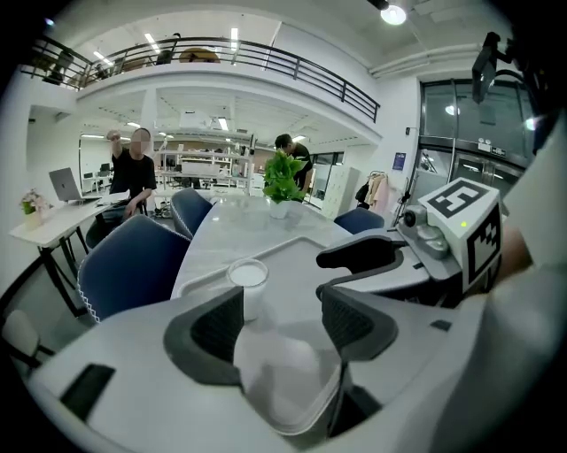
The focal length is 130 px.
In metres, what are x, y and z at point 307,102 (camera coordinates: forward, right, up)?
(2.139, 0.491, 2.478)

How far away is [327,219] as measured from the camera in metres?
0.795

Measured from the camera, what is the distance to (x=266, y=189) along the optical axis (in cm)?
60.6

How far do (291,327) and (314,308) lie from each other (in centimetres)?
6.5

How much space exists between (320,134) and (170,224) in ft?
16.699

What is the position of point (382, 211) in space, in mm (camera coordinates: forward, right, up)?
(2944, 2498, 328)

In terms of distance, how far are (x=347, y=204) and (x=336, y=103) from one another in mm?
2912

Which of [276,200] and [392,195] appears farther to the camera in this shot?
[392,195]

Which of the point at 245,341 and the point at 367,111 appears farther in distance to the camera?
the point at 367,111

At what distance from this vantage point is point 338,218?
1.082m

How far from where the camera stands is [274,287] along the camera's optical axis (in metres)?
0.270

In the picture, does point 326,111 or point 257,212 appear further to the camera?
point 326,111

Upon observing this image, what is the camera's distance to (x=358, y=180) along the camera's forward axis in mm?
3826

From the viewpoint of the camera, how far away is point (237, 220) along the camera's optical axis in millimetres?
559

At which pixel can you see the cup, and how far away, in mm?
(248, 281), 156 mm

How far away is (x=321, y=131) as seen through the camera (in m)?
3.913

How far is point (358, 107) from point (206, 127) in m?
3.766

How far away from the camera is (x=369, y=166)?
3394 mm
